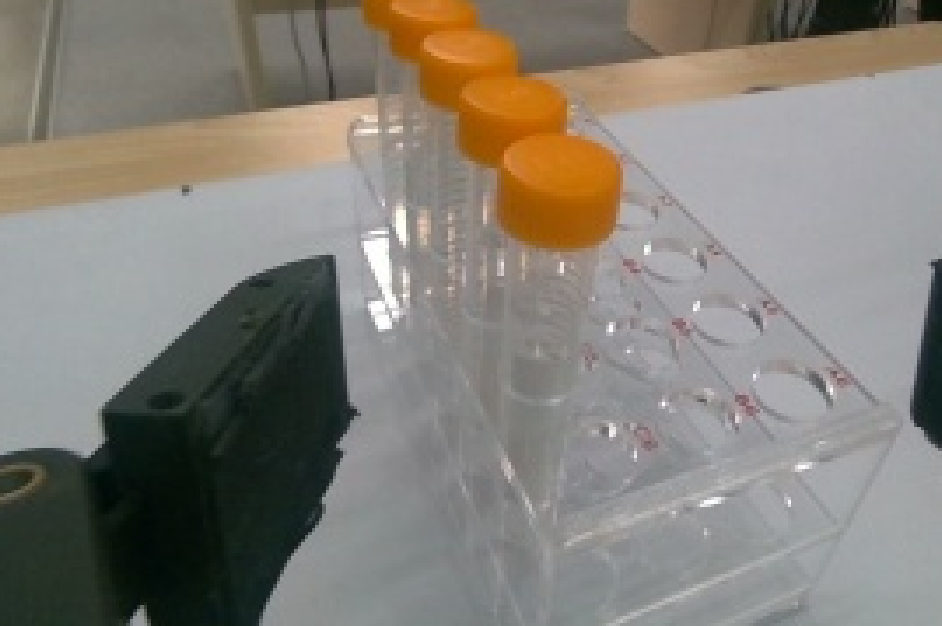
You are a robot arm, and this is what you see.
Input: Grasp planning: width of the orange cap near x=562, y=169? Measure in metres. No need to be exact. Reply in plain English.
Output: Around 0.02 meters across.
